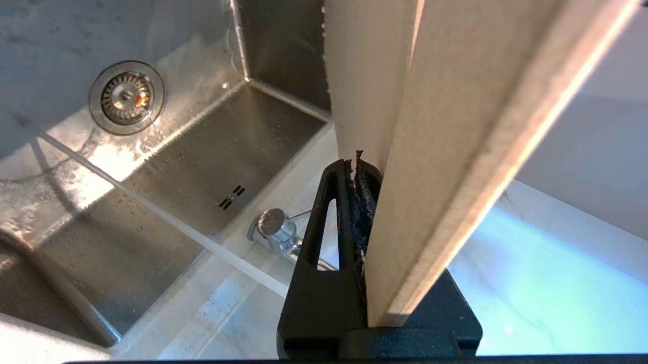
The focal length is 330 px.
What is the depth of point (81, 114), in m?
0.436
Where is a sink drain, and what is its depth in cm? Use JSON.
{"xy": [127, 92], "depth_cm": 47.6}
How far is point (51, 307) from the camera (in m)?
0.403
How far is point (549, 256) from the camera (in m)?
0.607
